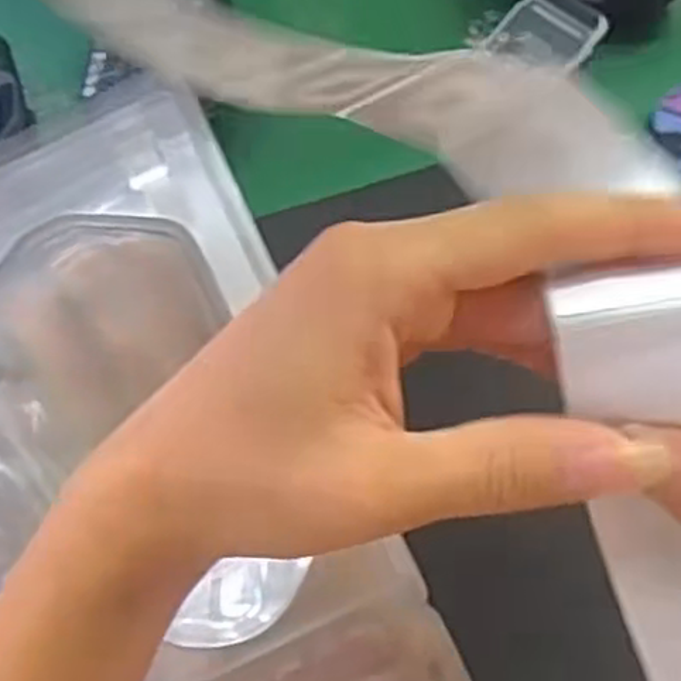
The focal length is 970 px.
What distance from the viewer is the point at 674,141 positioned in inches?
19.86

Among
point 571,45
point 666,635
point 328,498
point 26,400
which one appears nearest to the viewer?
point 328,498

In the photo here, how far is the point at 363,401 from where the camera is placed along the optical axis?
21.7cm

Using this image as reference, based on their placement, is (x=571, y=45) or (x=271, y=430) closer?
(x=271, y=430)

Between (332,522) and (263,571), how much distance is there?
0.094 meters

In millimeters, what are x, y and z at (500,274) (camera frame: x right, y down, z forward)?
(35, -14, 219)

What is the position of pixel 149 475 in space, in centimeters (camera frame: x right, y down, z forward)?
(-4.5, 3.2, 22.3)

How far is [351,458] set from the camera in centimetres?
20.8

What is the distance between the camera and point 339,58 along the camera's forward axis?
0.198 metres

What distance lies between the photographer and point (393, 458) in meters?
0.208

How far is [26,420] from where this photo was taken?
293 millimetres

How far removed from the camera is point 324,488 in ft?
0.681

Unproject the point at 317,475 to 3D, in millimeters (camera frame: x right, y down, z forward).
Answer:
(-5, 29, 208)

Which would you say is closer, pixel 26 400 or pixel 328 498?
pixel 328 498

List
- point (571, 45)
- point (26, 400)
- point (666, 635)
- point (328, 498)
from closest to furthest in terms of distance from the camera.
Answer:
point (328, 498) → point (666, 635) → point (26, 400) → point (571, 45)

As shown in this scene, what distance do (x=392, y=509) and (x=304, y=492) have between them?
0.019 meters

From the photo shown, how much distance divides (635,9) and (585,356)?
1.247 ft

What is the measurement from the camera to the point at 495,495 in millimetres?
211

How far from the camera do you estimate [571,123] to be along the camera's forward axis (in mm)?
275

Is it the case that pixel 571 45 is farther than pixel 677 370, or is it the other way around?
pixel 571 45

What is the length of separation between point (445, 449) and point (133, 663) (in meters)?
0.098

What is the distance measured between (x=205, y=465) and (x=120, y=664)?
6.0cm

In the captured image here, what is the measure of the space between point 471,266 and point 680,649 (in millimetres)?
112
